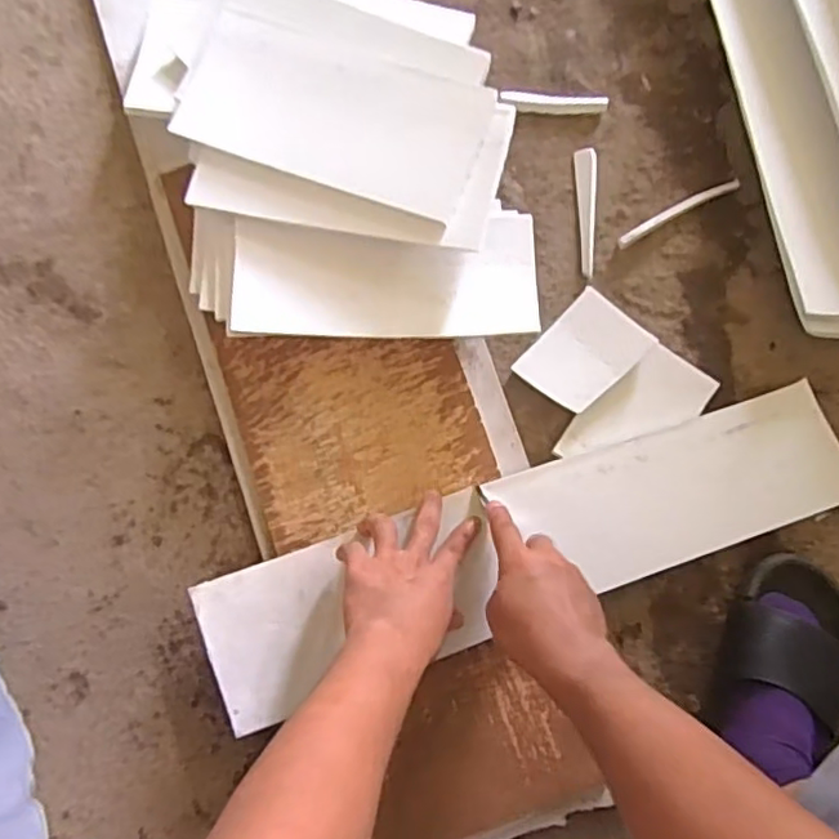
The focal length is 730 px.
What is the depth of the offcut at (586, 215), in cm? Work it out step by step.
Opposite edges: (586, 147), (586, 281)
Actual size ≈ 14.1 cm
Size in pixels = 281 - 147 = 134 px
Depth = focal length * actual size / size in pixels = 730 * 14.1 / 134 = 76.8 cm
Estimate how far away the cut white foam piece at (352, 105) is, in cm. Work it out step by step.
Opposite edges: (187, 76), (473, 165)
Actual size ≈ 27.0 cm
Size in pixels = sqrt((473 - 187)^2 + (165 - 76)^2) = 300 px
Depth = focal length * actual size / size in pixels = 730 * 27.0 / 300 = 65.7 cm
